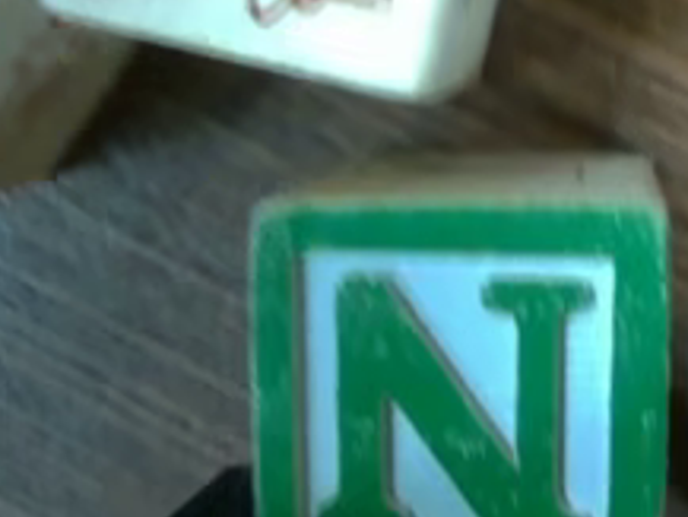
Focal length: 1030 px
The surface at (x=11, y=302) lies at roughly 11.6cm from the camera.
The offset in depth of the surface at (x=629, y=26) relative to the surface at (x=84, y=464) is -2.5cm.
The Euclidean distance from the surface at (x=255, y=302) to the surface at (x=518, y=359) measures 1.9cm.
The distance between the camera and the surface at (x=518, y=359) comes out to 7.2cm.
